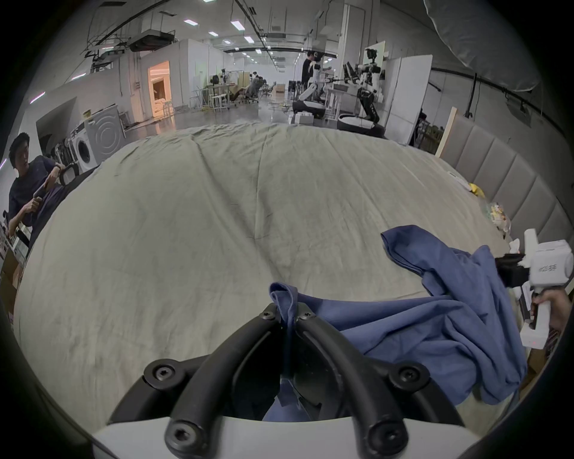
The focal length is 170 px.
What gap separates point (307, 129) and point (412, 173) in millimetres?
431

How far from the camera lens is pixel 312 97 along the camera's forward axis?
2992mm

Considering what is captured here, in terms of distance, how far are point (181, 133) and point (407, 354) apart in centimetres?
90.2

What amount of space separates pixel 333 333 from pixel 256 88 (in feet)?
22.08

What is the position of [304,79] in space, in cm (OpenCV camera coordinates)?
(39.2, -335.9, 282.0)

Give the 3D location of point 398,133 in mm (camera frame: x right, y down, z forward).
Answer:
(1886, -1638, 2186)

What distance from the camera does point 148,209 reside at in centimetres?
23.1

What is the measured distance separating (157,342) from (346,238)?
9.96 inches

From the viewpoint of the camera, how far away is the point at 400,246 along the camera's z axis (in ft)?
0.69

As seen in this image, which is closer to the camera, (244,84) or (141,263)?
(141,263)

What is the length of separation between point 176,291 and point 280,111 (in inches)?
186.15

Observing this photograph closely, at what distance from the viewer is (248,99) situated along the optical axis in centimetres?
463.8

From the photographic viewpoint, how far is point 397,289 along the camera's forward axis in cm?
17.2

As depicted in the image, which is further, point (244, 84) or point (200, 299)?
point (244, 84)

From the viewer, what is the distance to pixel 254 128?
57.5 cm

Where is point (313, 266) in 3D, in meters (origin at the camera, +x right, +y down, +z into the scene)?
(0.030, 0.041, 0.188)

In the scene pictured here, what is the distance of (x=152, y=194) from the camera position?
0.26 metres

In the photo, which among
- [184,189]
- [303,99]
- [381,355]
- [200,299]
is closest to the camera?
[381,355]

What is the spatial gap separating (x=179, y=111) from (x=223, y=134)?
6.42m

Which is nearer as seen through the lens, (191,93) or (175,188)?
(175,188)

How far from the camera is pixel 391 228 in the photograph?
24.5 cm

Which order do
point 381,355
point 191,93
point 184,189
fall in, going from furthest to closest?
point 191,93, point 184,189, point 381,355

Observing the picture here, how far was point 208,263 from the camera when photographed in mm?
177
